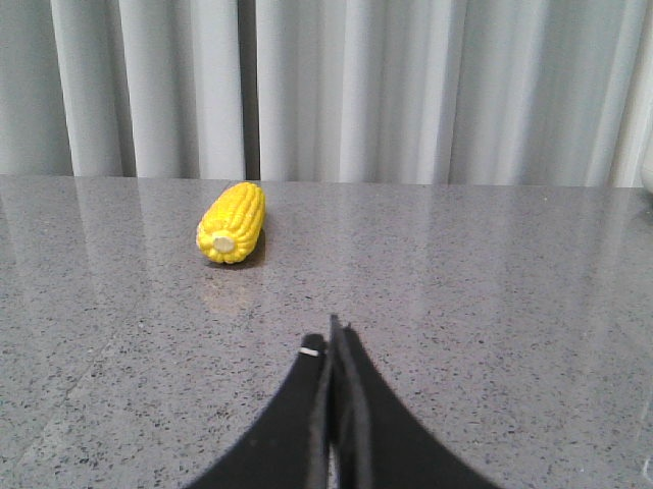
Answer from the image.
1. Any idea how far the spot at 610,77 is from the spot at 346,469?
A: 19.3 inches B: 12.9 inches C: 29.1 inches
C
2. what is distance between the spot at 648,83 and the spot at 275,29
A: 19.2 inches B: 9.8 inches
A
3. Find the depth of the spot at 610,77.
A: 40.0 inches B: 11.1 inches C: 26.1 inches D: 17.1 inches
C
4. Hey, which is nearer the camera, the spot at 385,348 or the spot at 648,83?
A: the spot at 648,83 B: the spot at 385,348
B
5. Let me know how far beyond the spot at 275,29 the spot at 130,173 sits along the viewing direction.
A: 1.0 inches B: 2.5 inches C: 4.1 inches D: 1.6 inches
C
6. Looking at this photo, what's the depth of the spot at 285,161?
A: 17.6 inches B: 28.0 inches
B
